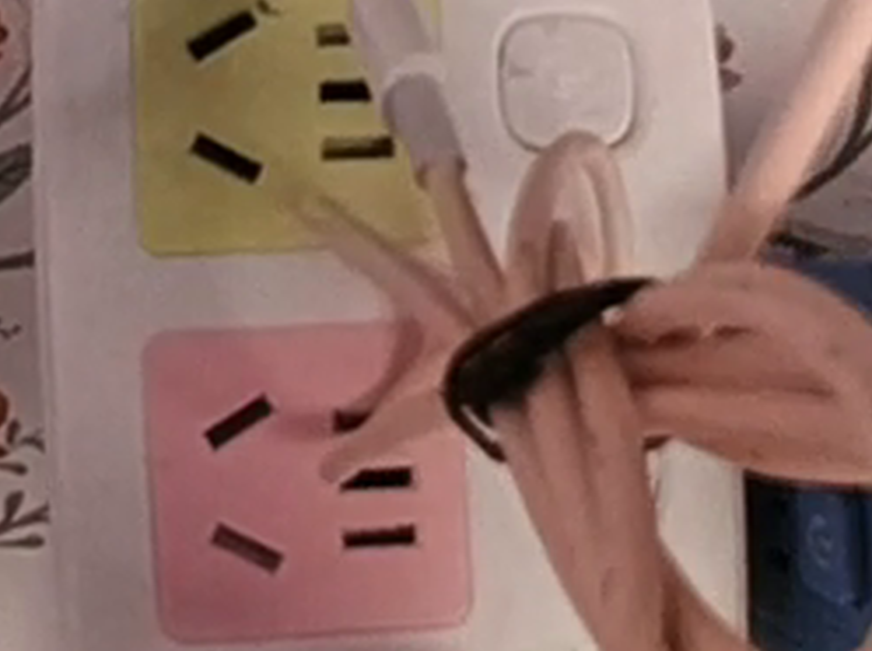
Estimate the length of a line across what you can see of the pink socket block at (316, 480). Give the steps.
Physical size: about 3.3 cm
Edge pixels: (150, 492), (465, 471)
Size in the image = sqrt((465 - 150)^2 + (492 - 471)^2) = 316 px
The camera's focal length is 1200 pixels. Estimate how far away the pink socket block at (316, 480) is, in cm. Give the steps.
Distance = focal length * physical size / size in the image = 1200 * 3.3 / 316 = 12.5 cm
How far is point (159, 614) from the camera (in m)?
0.12
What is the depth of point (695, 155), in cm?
13.4
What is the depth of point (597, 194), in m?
0.12
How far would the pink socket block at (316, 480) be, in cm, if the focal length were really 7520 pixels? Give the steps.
Distance = focal length * physical size / size in the image = 7520 * 3.3 / 316 = 78.5 cm
